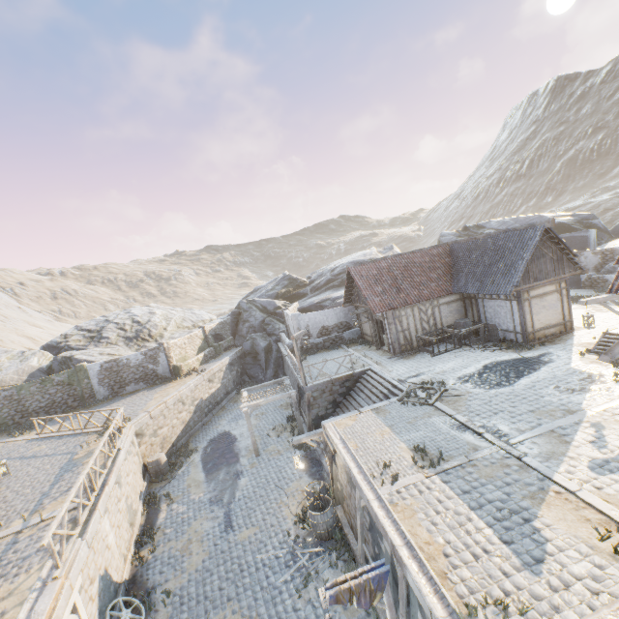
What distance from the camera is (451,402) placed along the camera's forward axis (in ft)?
40.2

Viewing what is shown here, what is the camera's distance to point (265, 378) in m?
29.8

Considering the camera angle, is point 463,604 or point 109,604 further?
point 109,604

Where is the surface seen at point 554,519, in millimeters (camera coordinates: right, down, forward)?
(5239, 4495, 6613)

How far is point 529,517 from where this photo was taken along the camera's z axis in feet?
22.3

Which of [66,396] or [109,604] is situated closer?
[109,604]

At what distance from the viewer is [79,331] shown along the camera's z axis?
3288 centimetres

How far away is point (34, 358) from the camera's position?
2633 centimetres

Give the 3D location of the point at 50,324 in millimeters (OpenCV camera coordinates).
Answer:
(-62382, 3615, 74625)

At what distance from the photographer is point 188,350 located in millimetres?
28781

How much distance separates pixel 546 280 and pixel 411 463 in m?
12.9

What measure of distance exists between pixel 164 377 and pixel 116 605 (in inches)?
679

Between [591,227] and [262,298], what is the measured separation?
3465 centimetres

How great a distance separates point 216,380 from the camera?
26391 millimetres

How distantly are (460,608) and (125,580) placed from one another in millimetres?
11816

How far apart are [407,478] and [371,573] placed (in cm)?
273

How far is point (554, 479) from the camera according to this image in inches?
297

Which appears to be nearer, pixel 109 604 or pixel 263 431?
pixel 109 604

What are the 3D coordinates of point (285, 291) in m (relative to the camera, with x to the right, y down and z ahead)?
(-3.05, -2.30, 39.81)

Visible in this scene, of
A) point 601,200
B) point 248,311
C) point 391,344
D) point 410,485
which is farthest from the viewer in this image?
point 601,200

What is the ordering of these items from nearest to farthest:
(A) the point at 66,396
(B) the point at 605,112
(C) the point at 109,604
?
(C) the point at 109,604
(A) the point at 66,396
(B) the point at 605,112

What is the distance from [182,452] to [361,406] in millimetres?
11962

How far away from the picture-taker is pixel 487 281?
16.9 m
